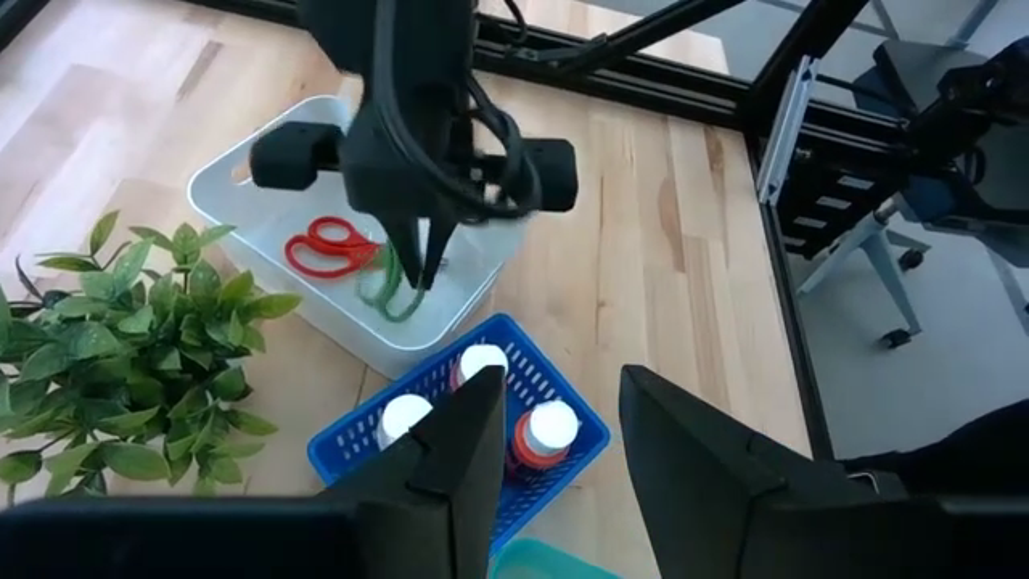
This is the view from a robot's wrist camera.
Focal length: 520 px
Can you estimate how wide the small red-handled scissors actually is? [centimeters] about 5.9 centimeters
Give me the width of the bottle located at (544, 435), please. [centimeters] about 3.3 centimeters
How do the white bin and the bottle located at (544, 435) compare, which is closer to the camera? the bottle
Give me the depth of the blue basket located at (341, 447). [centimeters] about 30.4 centimeters
